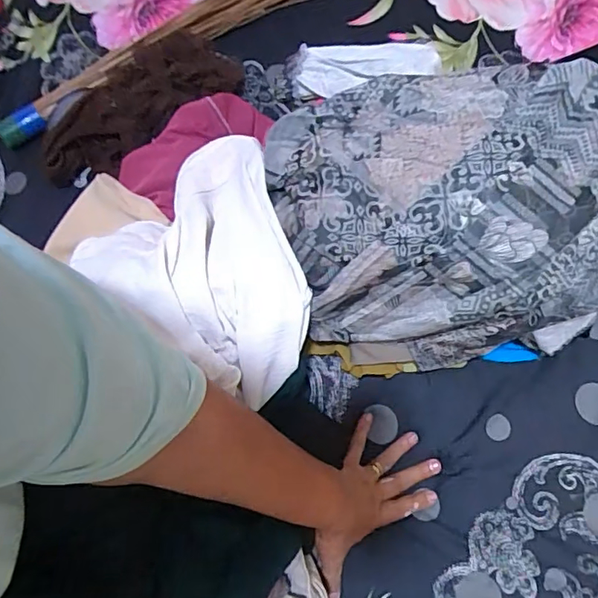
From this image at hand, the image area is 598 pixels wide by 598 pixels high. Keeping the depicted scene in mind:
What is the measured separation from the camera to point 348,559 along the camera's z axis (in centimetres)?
55.4

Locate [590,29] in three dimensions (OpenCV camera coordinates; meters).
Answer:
(0.407, -0.376, 0.706)

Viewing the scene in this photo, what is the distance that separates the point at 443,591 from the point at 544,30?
0.728 m

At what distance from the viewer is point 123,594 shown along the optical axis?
1.265 feet

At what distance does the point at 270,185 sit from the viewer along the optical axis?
469 millimetres

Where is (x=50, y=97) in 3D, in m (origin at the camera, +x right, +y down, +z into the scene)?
(-0.335, -0.273, 0.684)

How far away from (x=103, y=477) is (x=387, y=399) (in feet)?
1.202

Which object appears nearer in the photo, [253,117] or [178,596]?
[178,596]

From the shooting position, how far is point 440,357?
540 mm

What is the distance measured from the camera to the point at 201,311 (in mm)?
439

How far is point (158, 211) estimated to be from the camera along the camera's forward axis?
586mm

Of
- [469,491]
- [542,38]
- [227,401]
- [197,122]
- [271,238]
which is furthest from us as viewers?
[542,38]

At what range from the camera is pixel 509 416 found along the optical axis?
56.8cm

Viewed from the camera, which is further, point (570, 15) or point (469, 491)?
point (570, 15)

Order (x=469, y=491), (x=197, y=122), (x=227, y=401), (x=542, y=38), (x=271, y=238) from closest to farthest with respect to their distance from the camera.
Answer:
(x=227, y=401) → (x=271, y=238) → (x=469, y=491) → (x=197, y=122) → (x=542, y=38)

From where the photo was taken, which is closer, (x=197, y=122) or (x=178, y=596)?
(x=178, y=596)

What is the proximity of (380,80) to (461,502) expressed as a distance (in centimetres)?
44.3

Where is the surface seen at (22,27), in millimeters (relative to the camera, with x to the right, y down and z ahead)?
(-412, -404, 755)

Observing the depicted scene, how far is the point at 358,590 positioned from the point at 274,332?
30.6 centimetres

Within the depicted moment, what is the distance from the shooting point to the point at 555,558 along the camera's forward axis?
524 mm

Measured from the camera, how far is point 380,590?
536mm

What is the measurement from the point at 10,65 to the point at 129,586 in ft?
2.392

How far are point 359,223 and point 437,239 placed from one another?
0.066 metres
